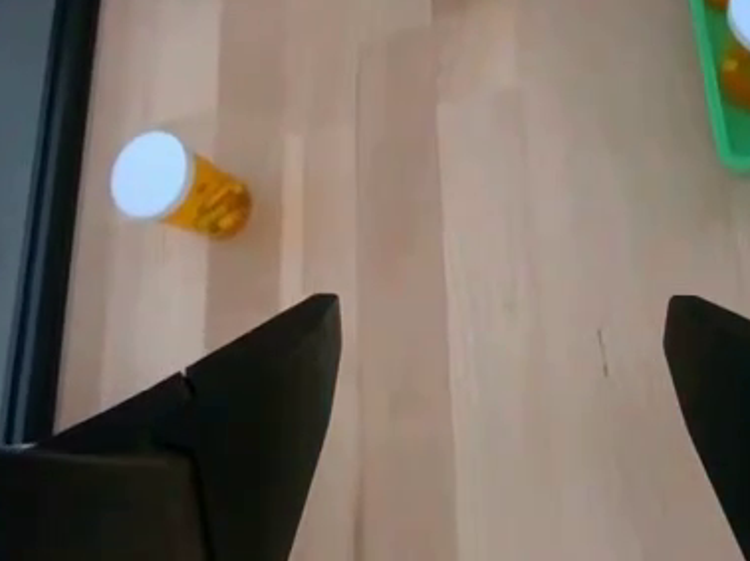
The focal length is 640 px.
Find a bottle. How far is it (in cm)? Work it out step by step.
Pixel: (169, 187)
Endpoints: (113, 166), (250, 198)
Size in pixels = sqrt((250 - 113)^2 + (198 - 166)^2) = 141 px
Physical size ≈ 7.5 cm
Depth = focal length * physical size / size in pixels = 640 * 7.5 / 141 = 34.0 cm
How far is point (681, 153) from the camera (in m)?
0.316
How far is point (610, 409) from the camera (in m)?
0.294
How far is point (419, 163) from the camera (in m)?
0.352
